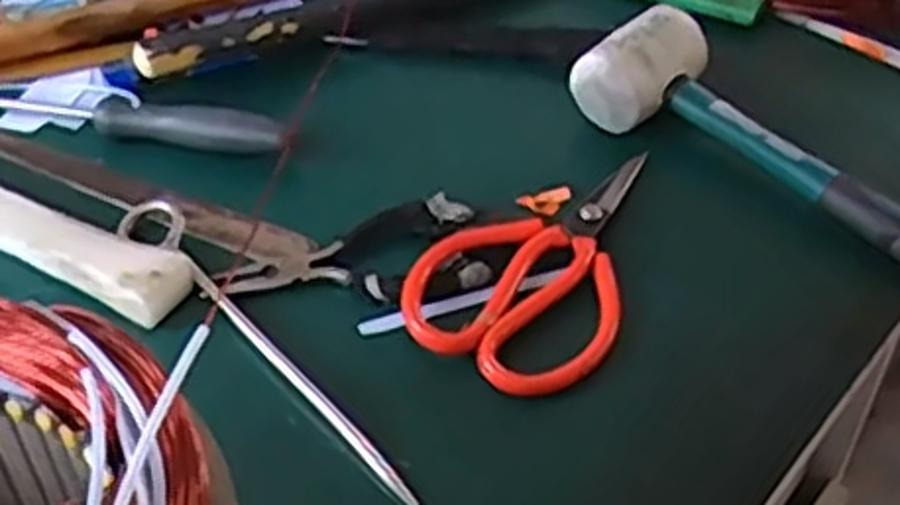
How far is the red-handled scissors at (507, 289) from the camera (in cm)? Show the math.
Edge pixels: (401, 283), (631, 189)
Real size across the line of sight ≈ 11.7 cm
Size in pixels = sqrt((631 - 401)^2 + (283 - 189)^2) = 248 px
Focal length ≈ 1110 px
Distance = focal length * real size / size in pixels = 1110 * 11.7 / 248 = 52.4 cm
